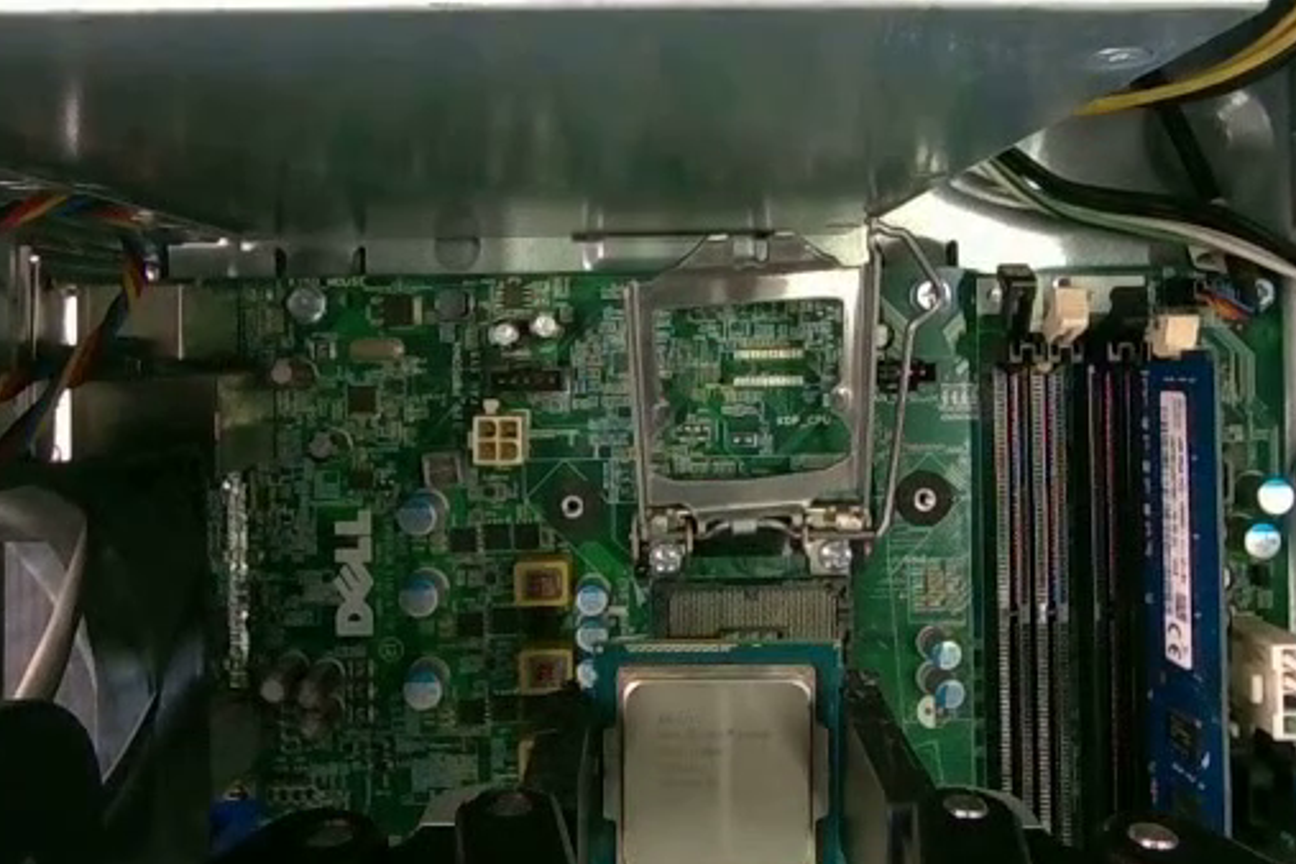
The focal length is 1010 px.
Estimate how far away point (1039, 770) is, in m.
0.215
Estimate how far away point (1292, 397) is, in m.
0.229
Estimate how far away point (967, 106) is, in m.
0.108
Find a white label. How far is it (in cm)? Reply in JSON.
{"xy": [1174, 402], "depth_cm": 19.8}
